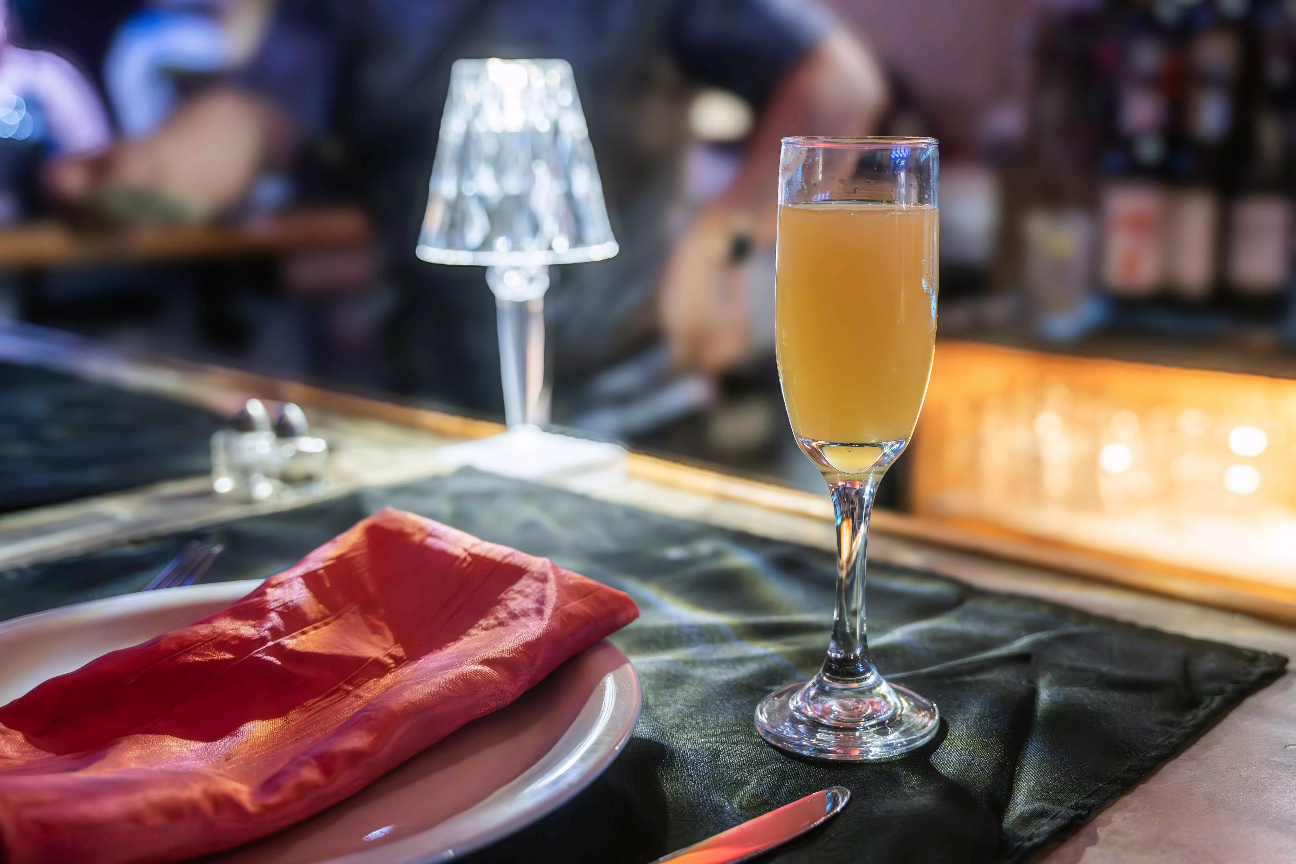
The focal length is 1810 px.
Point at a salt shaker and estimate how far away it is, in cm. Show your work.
Position in the image: (246, 455)
Endpoints: (242, 497), (252, 399)
Size in the image = √((252 - 242)² + (497 - 399)²) = 99 px
Real size ≈ 5.4 cm
Distance = focal length · real size / size in the image = 1810 · 5.4 / 99 = 98.7 cm
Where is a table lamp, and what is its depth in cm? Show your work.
Position in the image: (516, 232)
Endpoints: (508, 61), (535, 477)
Size in the image = √((535 - 508)² + (477 - 61)²) = 417 px
Real size ≈ 25.2 cm
Distance = focal length · real size / size in the image = 1810 · 25.2 / 417 = 109.4 cm
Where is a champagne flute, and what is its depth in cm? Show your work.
Position in the image: (854, 402)
Endpoints: (844, 759), (860, 143)
Size in the image = √((860 - 844)² + (759 - 143)²) = 616 px
Real size ≈ 24.3 cm
Distance = focal length · real size / size in the image = 1810 · 24.3 / 616 = 71.4 cm
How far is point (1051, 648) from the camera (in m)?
0.777
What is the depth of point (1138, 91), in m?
1.423
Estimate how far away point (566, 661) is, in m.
0.686
